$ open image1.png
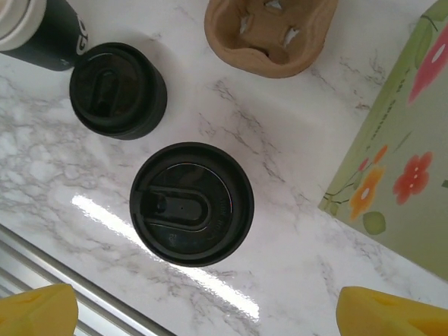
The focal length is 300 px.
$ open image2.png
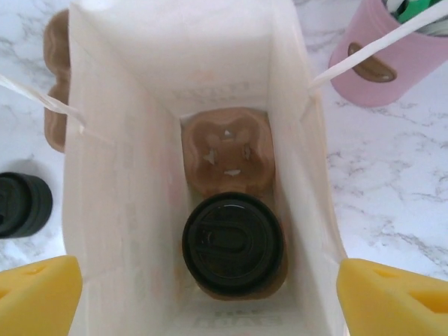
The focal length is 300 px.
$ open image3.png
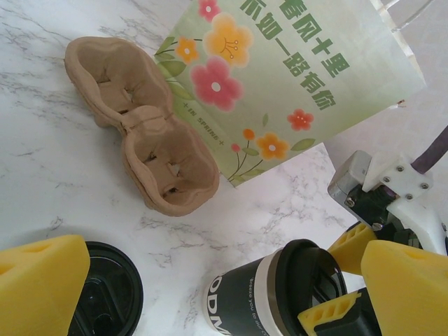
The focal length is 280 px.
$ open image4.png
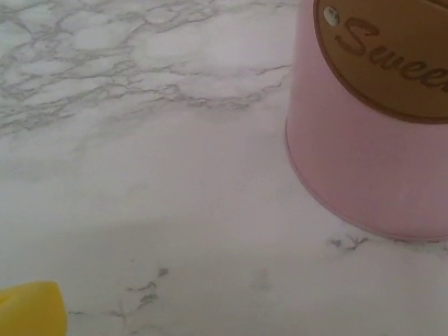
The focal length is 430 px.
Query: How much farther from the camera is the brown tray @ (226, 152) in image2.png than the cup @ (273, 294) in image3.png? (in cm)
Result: 15.4
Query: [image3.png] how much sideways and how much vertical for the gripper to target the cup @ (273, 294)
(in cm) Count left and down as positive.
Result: -3.9, 12.7
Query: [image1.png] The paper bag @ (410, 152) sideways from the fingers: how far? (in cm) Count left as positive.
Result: -11.5
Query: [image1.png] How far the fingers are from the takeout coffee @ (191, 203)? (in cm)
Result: 10.6
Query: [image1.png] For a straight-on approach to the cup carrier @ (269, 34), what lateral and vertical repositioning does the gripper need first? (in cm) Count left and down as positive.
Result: -6.1, -8.4
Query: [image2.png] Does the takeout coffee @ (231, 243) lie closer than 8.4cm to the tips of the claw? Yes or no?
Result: No.
